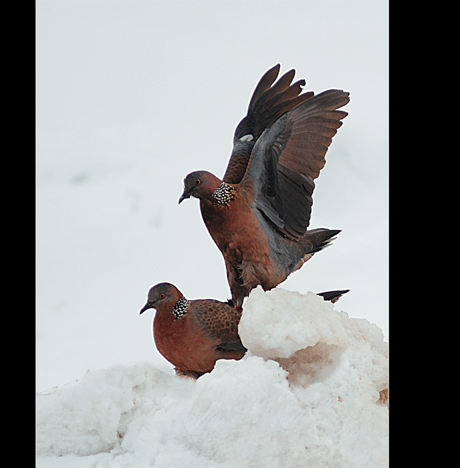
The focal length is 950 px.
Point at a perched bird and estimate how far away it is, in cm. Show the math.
Location: (269, 184)
Opposite edges: (235, 307), (299, 80)
Size in pixels = √((299 − 235)² + (307 − 80)²) = 236 px
Physical size ≈ 31.0 cm
Distance from the camera = focal length × physical size ÷ size in pixels = 950 × 31.0 ÷ 236 = 124.8 cm
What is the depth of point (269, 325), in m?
1.05
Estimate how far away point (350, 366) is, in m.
1.05
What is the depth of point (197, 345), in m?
1.18
